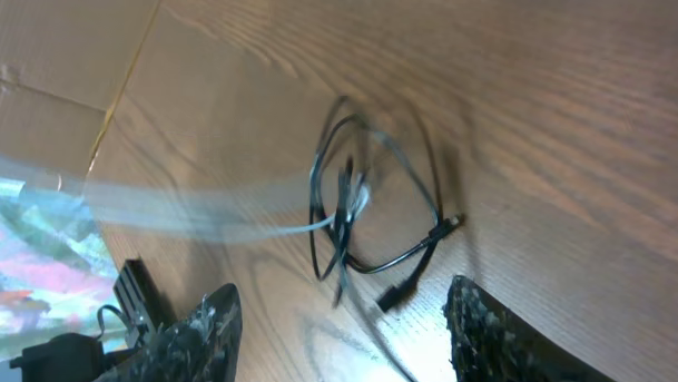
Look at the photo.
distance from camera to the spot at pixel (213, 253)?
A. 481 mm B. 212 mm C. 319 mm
A. 481 mm
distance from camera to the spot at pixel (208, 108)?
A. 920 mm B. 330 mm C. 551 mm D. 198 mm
C. 551 mm
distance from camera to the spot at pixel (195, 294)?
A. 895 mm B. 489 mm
B. 489 mm
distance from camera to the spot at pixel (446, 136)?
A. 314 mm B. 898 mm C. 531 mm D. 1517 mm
A. 314 mm
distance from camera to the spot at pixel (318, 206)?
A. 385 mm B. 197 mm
A. 385 mm
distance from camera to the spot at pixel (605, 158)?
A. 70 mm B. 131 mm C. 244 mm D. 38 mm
C. 244 mm
